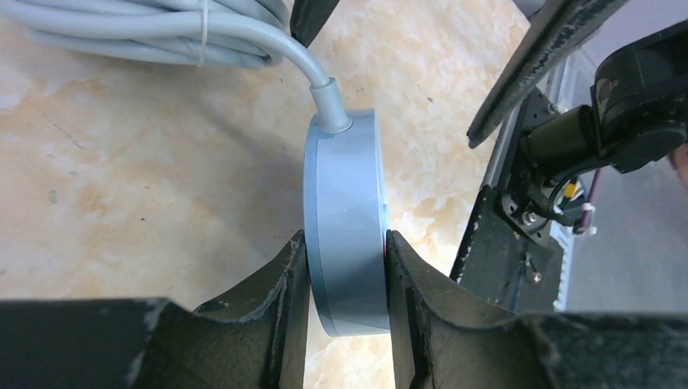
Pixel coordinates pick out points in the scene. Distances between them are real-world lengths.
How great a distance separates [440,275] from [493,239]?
232 millimetres

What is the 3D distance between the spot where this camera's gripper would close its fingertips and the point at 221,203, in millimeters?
85

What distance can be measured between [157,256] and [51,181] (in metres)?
0.057

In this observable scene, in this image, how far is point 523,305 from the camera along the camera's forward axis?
29.5cm

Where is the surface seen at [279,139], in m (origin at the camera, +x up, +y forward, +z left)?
(0.035, 0.225, 0.045)

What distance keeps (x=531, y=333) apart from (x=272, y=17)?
0.470 ft

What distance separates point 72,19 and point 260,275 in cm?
9.9

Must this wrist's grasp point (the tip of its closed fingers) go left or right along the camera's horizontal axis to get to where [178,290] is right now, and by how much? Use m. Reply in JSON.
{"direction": "left", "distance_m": 0.084}

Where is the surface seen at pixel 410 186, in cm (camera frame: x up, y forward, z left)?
(0.6, 27.4, -4.8)

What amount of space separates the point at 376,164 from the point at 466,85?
274 mm

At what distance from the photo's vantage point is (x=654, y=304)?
0.428 m

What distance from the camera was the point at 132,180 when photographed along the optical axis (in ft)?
0.571

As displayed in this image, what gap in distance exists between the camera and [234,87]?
21.9cm

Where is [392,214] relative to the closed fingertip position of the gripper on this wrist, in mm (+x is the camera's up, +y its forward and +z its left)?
(5, 107, -31)

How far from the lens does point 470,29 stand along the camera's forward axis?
396mm

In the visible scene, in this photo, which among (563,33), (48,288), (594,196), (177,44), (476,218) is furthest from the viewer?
(594,196)

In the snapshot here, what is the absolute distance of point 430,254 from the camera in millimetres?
264

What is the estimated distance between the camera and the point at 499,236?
1.019ft

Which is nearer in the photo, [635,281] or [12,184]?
[12,184]

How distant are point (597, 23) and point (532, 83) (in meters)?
0.021

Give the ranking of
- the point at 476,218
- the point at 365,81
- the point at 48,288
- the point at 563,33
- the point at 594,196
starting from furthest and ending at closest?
1. the point at 594,196
2. the point at 476,218
3. the point at 365,81
4. the point at 48,288
5. the point at 563,33

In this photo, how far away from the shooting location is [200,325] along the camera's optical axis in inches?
1.66

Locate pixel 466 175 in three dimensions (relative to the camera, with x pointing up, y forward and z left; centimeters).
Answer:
(1.7, 31.5, -10.5)

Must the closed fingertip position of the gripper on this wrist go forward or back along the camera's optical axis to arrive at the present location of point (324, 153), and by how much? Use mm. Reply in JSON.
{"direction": "back", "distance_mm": 20}

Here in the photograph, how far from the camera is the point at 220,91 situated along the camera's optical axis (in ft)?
0.697

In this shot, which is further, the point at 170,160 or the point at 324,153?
the point at 170,160

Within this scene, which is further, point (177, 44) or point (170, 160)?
point (170, 160)
